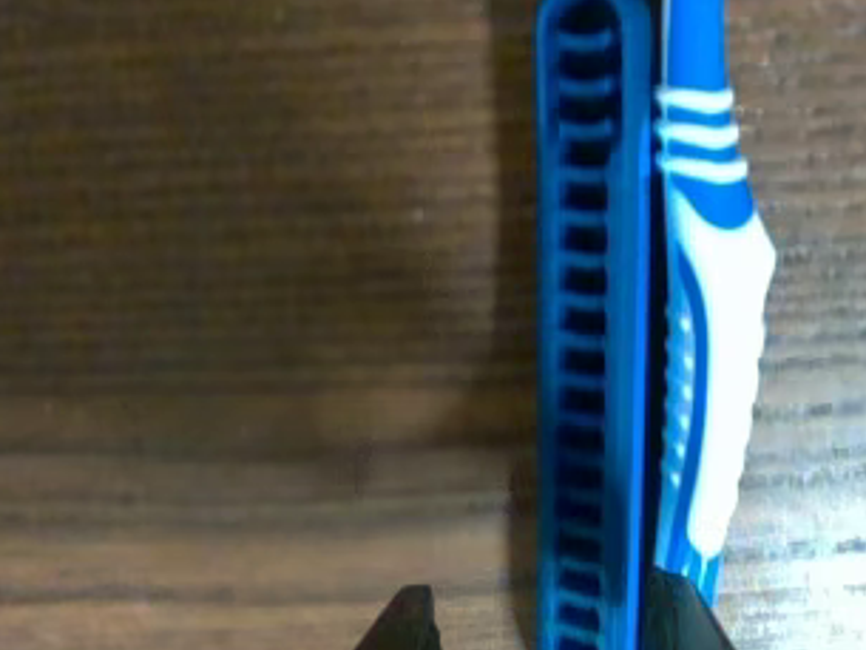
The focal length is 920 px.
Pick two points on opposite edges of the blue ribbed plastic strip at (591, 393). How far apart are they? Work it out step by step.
True size ~ 1.2 cm
Edge pixels: (540, 393), (645, 393)
Apparent size = 645 - 540 = 105 px
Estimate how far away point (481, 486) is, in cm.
11.4
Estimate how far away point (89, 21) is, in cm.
10.0
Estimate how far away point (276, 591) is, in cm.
11.7
